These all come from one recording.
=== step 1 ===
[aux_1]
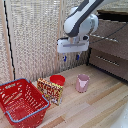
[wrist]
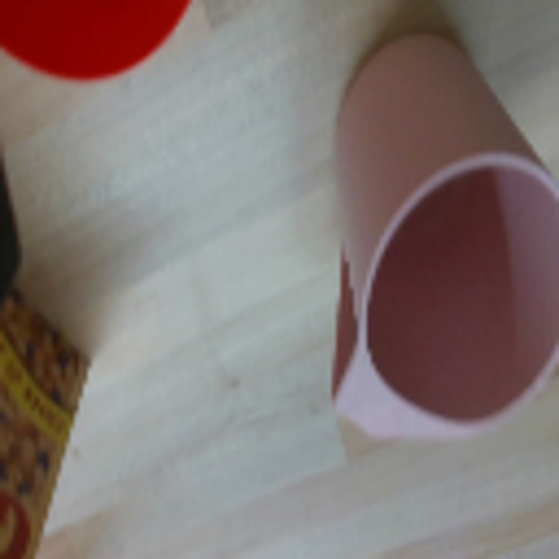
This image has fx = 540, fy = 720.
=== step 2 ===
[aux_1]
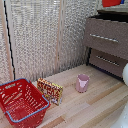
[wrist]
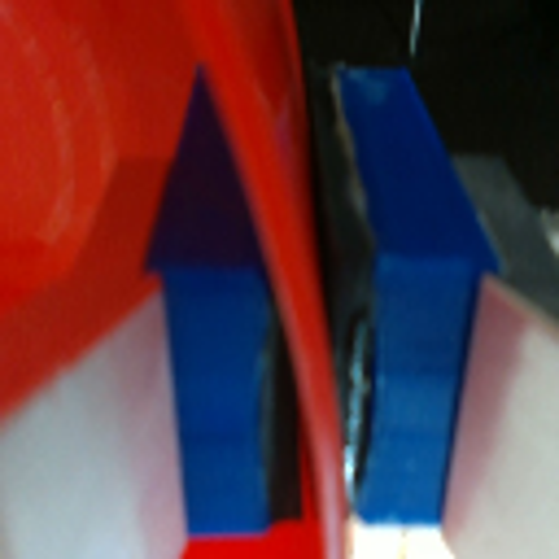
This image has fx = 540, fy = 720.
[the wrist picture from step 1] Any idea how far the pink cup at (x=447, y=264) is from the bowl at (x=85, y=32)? 0.167 metres
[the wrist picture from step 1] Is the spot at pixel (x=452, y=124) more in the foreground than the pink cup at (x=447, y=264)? yes
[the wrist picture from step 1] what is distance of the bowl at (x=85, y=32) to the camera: 0.193 metres
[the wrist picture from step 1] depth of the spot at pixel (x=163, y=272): 0.287 metres
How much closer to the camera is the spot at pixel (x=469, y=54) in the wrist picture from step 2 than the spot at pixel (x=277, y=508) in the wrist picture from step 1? 0.109 metres
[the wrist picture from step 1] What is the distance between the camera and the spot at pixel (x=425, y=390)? 0.208 metres
